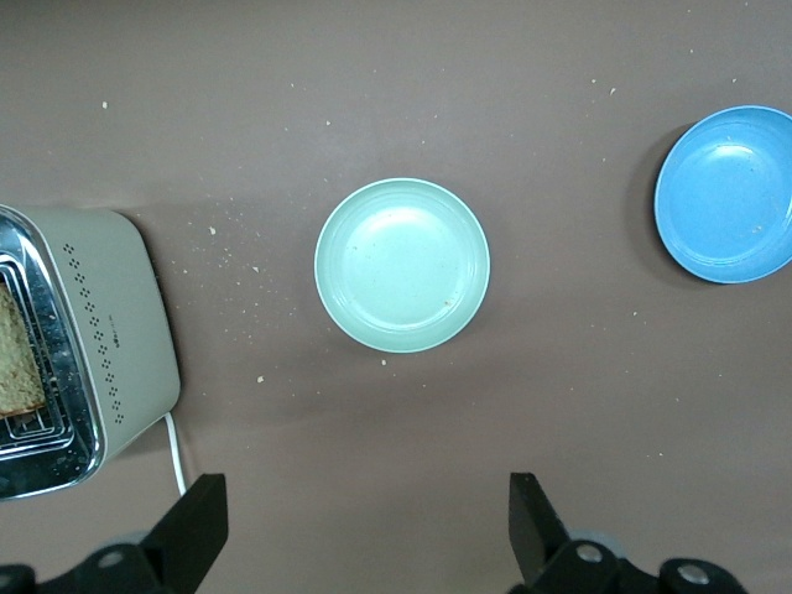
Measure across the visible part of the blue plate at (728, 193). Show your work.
Physical size: about 19.3 cm
Edges: (722, 110), (722, 284)
Size in pixels = 284 - 110 = 174 px
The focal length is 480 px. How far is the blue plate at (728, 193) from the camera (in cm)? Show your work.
Distance from the camera = focal length * physical size / size in pixels = 480 * 19.3 / 174 = 53.2 cm
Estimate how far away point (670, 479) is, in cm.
61.5
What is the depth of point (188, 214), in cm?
54.7
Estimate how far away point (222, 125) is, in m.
0.532
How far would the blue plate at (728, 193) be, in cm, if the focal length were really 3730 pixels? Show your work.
Distance from the camera = focal length * physical size / size in pixels = 3730 * 19.3 / 174 = 413.7 cm
